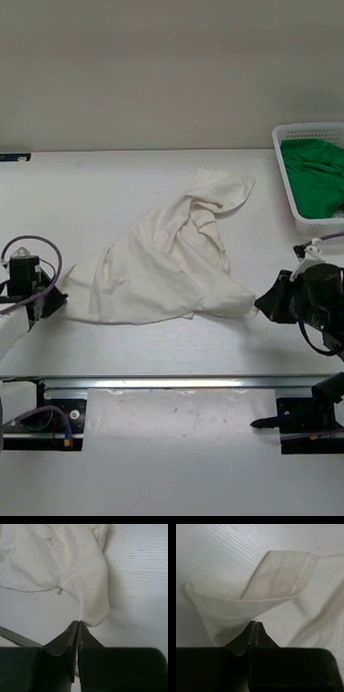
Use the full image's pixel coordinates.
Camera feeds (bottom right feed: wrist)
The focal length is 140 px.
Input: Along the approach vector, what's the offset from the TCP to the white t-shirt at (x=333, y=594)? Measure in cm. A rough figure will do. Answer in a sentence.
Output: The fingertips would draw level with the white t-shirt at (x=333, y=594) after a forward move of 4 centimeters.
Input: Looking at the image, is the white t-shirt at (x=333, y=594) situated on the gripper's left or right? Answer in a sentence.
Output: In the photo, the white t-shirt at (x=333, y=594) is found to the right of the gripper.
